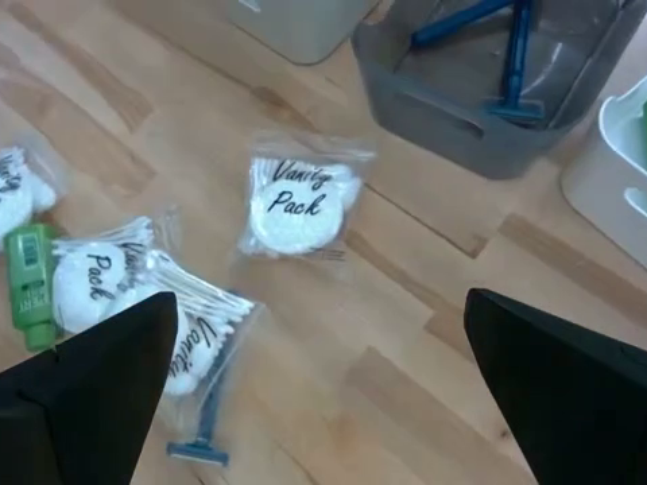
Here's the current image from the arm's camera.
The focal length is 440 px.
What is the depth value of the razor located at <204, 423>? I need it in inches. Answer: 11.6 inches
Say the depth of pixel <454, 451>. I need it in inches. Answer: 10.7 inches
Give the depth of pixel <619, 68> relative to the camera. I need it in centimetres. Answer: 32.4 centimetres
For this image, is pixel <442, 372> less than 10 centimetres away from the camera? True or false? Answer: False
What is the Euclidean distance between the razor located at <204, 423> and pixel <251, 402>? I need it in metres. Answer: 0.036 metres
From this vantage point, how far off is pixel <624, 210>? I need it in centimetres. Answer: 25.7 centimetres
